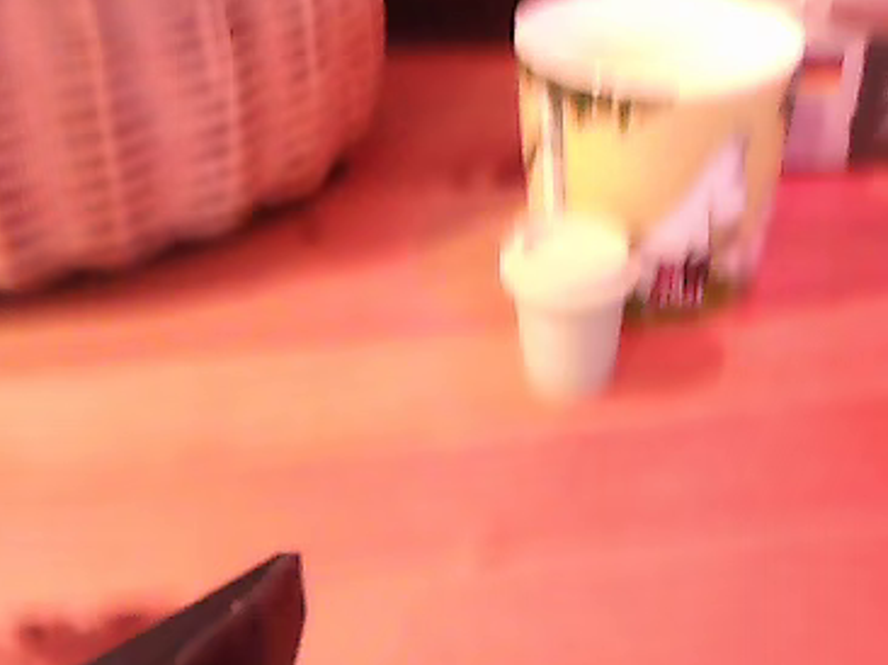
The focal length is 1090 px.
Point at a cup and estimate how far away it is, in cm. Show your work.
Pixel: (651, 144)
Edge pixels: (522, 115), (779, 166)
Span in pixels = sqrt((779 - 522)**2 + (166 - 115)**2) = 262 px
Real span ~ 7.3 cm
Distance from the camera = focal length * real span / span in pixels = 1090 * 7.3 / 262 = 30.4 cm
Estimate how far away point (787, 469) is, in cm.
27.5
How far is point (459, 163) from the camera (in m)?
0.416
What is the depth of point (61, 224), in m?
0.313
